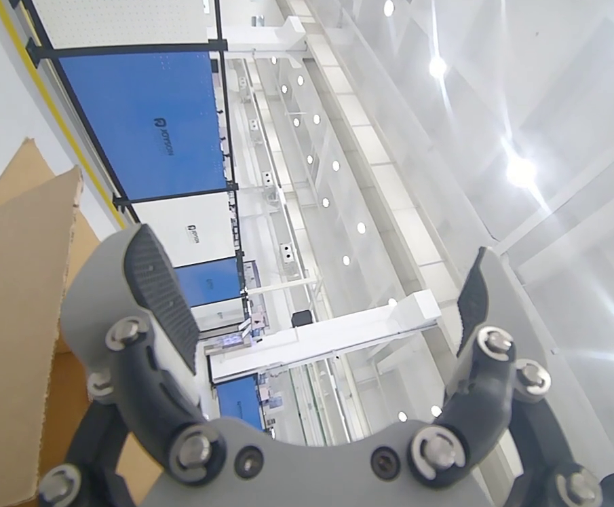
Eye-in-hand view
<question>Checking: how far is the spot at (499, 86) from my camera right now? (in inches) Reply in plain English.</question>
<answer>From the viewpoint of this photo, the spot at (499, 86) is 165.6 in away.</answer>
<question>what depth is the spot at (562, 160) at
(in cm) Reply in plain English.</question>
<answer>The depth of the spot at (562, 160) is 374.3 cm.</answer>
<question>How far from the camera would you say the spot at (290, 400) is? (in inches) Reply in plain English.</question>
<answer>The depth of the spot at (290, 400) is 295.6 in.</answer>
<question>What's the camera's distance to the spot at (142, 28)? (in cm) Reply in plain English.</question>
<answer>In this image, the depth of the spot at (142, 28) is roughly 185.8 cm.</answer>
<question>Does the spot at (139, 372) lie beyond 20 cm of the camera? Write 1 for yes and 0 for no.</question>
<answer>0</answer>
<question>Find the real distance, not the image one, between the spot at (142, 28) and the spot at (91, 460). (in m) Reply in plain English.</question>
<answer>Measured point to point, the spot at (142, 28) and the spot at (91, 460) are 2.465 m apart.</answer>
